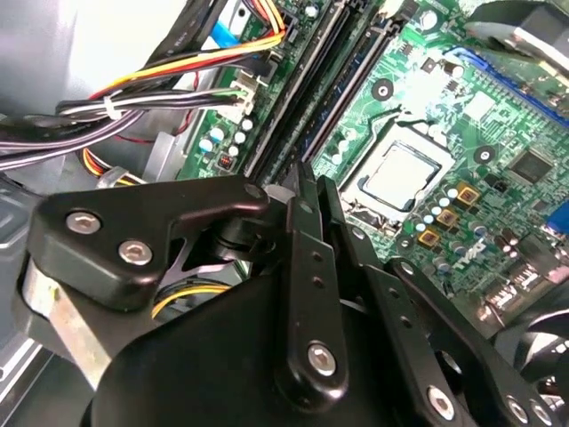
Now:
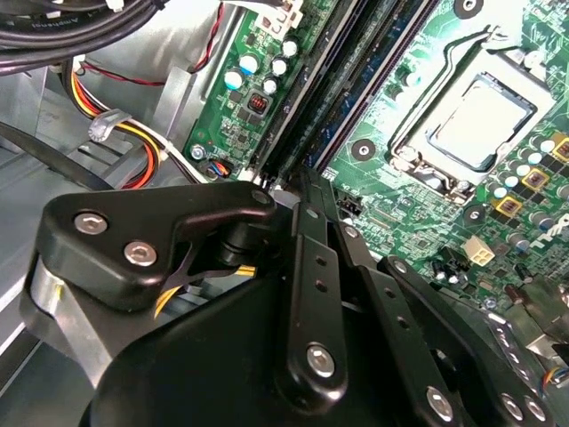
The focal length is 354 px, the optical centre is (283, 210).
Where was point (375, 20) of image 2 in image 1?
[313, 101]
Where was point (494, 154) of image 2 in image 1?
[413, 199]
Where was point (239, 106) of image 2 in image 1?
[212, 161]
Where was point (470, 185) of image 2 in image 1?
[397, 221]
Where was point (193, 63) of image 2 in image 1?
[176, 127]
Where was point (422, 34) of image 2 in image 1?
[350, 111]
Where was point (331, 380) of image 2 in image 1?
on the gripper
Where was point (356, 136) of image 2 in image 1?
hidden
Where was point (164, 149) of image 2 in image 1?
hidden
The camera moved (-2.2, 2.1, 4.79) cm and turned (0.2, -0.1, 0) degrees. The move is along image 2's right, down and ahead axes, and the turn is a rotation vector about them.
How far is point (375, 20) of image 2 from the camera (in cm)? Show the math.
Same point in image 1: (313, 101)
Lens distortion: small
Without the rotation = (313, 101) rotated by (-0.2, 0.1, 0) degrees = (314, 102)
Disparity in y = 102 − 20 = 82 px
Pixels from centre = 102 − 210 = -108 px
Depth = (focal length × move down − pixels from centre × move ahead) / disparity = (354 × 2.1 − (-108) × 4.79) / 82 = (743.4 − (-517.32)) / 82 = 1260.72 / 82 = 15.4 cm
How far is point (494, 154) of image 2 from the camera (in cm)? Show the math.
Same point in image 1: (413, 199)
Lens distortion: small
Without the rotation = (413, 199) rotated by (-0.2, 0.1, 0) degrees = (414, 200)
Disparity in x = 414 − 494 = -80 px
Pixels from centre = 414 − 283 = 131 px
Depth = (focal length × move right − pixels from centre × move ahead) / disparity = (354 × (-2.2) − 131 × 4.79) / (-80) = (-778.8 − 627.49) / (-80) = -1406.29 / (-80) = 17.6 cm
